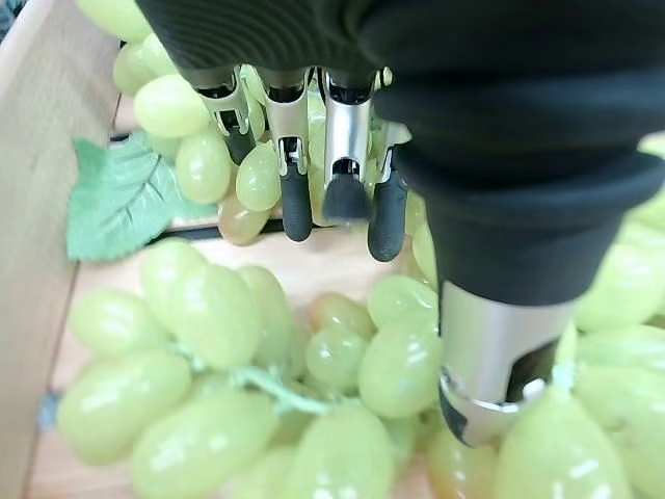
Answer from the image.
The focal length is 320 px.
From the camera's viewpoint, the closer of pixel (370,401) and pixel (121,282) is pixel (370,401).
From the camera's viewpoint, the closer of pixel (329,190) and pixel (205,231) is pixel (329,190).
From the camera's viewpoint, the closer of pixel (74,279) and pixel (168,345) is pixel (168,345).
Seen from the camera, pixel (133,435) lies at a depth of 3.9 inches.
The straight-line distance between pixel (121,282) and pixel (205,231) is 1.9 inches.
